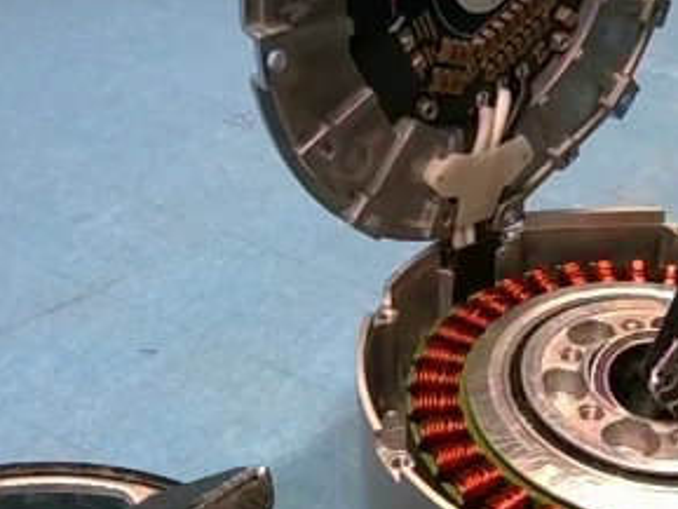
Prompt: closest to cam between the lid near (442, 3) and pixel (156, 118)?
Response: the lid near (442, 3)

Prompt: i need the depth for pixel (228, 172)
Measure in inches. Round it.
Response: 10 inches

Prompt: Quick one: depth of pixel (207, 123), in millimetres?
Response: 274 millimetres

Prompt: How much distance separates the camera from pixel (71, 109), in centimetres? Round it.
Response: 28 centimetres

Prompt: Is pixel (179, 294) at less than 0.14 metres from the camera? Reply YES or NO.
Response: NO

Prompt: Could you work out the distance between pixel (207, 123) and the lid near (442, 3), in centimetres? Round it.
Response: 14 centimetres

